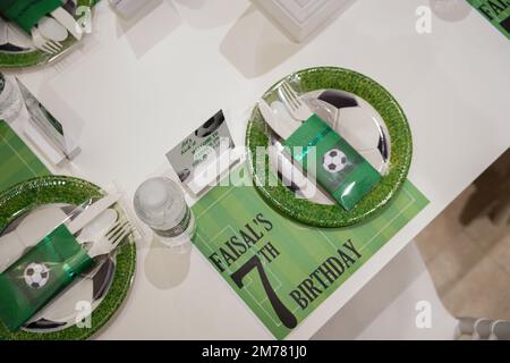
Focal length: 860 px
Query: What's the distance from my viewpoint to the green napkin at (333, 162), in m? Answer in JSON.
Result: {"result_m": 1.162}
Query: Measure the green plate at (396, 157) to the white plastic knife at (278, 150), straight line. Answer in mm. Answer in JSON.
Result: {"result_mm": 164}
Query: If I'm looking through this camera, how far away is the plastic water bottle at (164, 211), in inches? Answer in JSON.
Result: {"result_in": 43.3}
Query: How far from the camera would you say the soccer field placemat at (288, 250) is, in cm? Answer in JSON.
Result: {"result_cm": 118.4}
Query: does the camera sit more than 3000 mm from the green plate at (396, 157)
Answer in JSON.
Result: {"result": false}
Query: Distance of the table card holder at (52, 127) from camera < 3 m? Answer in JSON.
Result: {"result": true}
